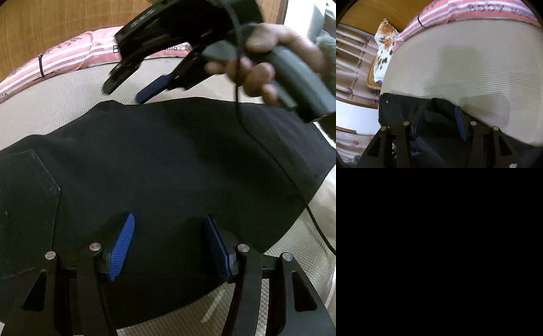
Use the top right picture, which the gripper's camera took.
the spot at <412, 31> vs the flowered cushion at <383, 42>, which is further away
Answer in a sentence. For the spot at <412, 31> versus the flowered cushion at <383, 42>, the deeper object is the flowered cushion at <383, 42>.
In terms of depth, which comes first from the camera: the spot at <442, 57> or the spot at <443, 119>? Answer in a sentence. The spot at <442, 57> and the spot at <443, 119> differ in depth, and the closer of them is the spot at <443, 119>.
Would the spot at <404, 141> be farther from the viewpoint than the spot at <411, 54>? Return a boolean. False
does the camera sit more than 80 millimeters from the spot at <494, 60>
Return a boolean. True
